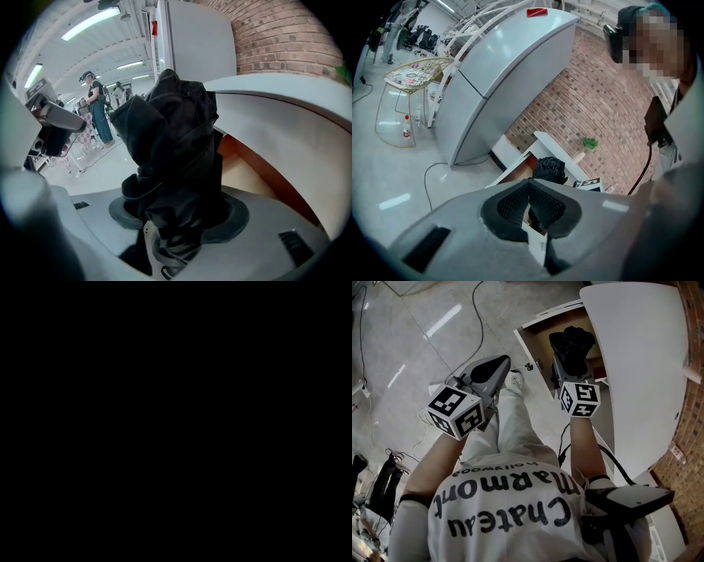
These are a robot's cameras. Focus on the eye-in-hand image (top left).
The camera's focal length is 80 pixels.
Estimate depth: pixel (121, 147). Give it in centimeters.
142.0 centimeters.
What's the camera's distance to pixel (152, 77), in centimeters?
449.9 centimeters.
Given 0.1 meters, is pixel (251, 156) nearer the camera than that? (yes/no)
No.
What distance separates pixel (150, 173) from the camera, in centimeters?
7.9 centimeters.
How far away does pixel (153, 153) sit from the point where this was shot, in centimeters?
7.9 centimeters.
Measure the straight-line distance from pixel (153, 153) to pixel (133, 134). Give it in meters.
0.027 meters.
